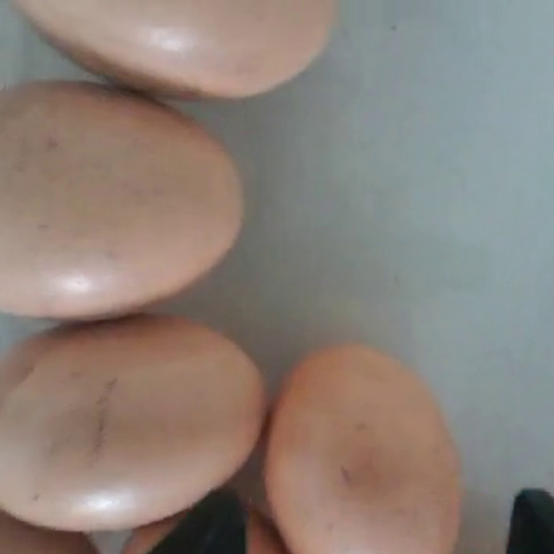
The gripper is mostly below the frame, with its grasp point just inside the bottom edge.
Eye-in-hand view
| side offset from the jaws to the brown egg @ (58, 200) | 5 centimeters to the left. |
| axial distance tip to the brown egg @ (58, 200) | 2 centimeters. |
